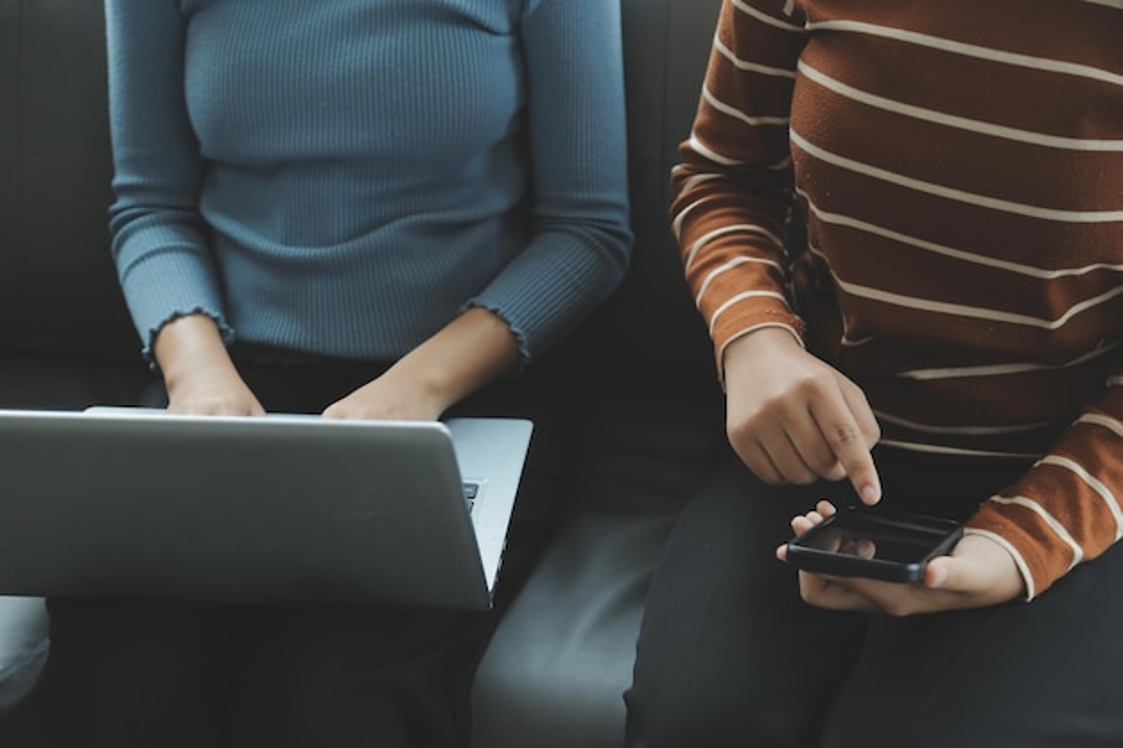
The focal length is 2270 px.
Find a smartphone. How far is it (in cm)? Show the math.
Position in the image: (874, 544)
Endpoints: (788, 549), (962, 535)
Span in the image = sqrt((962 - 788)^2 + (549 - 535)^2) = 175 px
True span ≈ 12.5 cm
Distance from the camera = focal length * true span / span in the image = 2270 * 12.5 / 175 = 162.1 cm
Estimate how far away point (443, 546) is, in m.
1.642
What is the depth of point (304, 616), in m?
1.825
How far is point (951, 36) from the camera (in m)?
1.679
